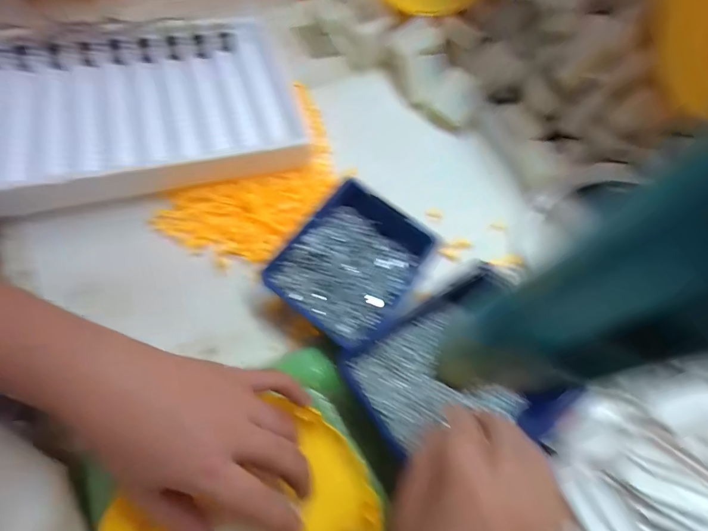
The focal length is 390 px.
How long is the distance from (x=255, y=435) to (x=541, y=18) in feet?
1.897

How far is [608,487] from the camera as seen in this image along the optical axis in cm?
31.1

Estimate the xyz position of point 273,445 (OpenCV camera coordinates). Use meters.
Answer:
(-0.052, 0.118, 0.258)

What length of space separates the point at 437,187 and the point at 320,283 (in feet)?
1.158

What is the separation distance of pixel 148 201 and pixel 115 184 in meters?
0.034

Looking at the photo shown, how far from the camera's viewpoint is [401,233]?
40.2 cm

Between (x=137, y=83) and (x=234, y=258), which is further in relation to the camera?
(x=137, y=83)

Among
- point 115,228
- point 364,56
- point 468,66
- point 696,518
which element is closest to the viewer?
point 696,518

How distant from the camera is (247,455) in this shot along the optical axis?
0.825ft

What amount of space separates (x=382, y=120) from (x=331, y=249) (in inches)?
10.40

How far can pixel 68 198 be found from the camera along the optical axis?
0.383m

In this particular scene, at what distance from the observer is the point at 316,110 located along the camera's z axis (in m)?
0.515

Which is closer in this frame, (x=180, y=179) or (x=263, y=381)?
(x=263, y=381)

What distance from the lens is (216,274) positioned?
399mm

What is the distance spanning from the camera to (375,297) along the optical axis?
14.51 inches

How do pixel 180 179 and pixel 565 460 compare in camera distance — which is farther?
pixel 180 179

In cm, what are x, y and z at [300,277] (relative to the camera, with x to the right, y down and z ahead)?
(-5.0, 1.1, 37.2)

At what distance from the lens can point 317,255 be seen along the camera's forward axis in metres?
0.381

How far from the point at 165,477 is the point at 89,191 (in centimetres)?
29.0

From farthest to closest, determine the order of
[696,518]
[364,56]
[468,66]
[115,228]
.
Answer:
1. [364,56]
2. [468,66]
3. [115,228]
4. [696,518]

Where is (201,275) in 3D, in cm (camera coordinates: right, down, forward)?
(-15.4, 1.0, 39.7)

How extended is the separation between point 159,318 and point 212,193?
0.463ft

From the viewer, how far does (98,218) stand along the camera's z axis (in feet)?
1.311
